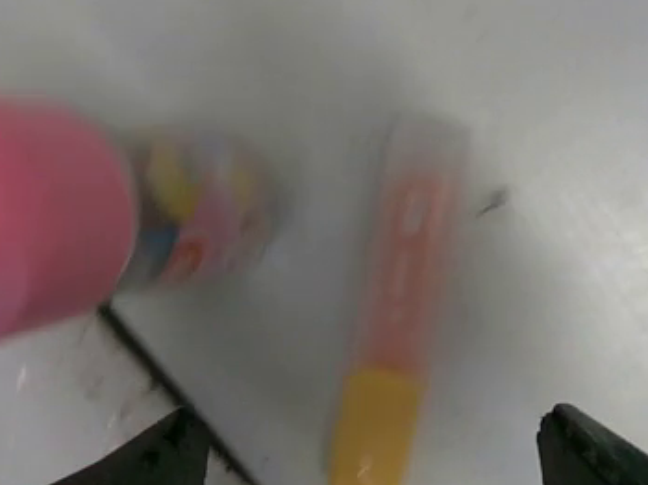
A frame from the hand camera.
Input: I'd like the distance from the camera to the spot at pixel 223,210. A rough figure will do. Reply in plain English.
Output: Looks like 19 cm.
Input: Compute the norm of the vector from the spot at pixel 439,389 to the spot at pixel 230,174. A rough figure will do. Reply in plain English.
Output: Roughly 9 cm in a straight line.
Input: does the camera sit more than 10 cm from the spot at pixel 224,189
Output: Yes
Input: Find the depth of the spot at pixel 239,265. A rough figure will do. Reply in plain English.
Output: Roughly 22 cm from the viewpoint.
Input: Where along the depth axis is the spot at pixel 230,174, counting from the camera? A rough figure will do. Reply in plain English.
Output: It's roughly 20 cm from the lens.
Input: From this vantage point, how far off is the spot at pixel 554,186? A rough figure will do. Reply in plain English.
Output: Estimated at 21 cm.
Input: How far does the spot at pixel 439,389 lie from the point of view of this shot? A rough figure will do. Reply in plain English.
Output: About 22 cm.
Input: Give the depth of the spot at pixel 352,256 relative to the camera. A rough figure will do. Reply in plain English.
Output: The depth is 22 cm.
